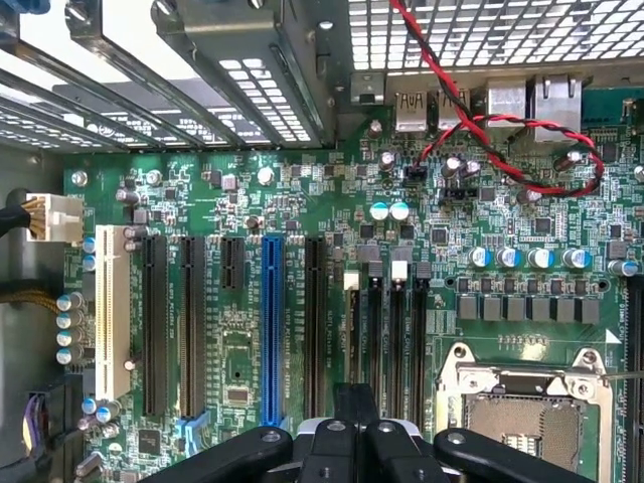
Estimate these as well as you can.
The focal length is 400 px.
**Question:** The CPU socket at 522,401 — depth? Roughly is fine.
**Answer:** 18 centimetres

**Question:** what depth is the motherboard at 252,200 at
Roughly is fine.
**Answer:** 20 centimetres

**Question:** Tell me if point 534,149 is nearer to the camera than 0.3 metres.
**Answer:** Yes

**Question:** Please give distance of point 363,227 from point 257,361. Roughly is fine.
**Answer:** 9 centimetres

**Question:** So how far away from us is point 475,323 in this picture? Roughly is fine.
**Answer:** 18 centimetres

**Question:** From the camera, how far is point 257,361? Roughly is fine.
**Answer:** 20 centimetres

